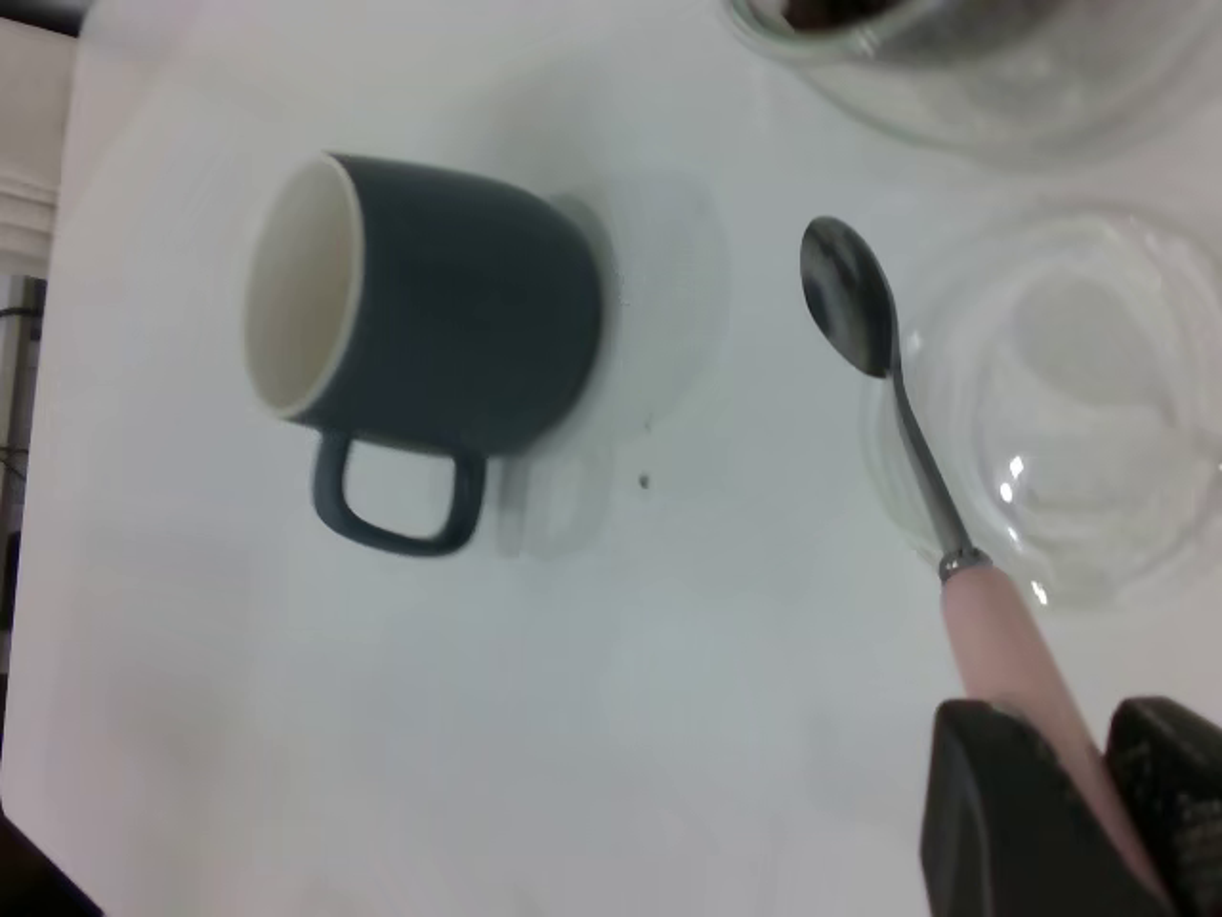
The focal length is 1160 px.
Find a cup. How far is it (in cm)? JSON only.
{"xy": [426, 300], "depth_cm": 32.6}
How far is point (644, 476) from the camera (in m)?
0.352
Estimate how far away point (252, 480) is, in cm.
56.3
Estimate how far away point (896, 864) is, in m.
0.274
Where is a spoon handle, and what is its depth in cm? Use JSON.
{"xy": [1007, 667], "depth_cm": 13.0}
